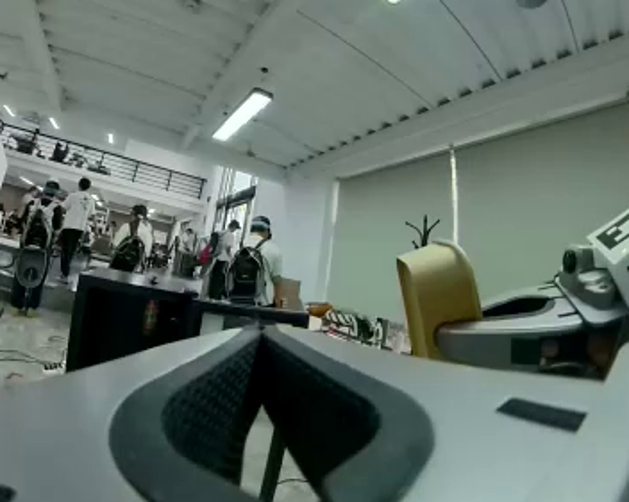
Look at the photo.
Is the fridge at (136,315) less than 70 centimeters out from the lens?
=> Nope.
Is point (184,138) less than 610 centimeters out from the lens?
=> Yep.
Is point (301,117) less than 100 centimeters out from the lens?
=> Nope.
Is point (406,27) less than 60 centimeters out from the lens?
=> Nope.
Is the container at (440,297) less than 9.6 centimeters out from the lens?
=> Nope.
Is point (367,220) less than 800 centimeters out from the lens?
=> Yep.
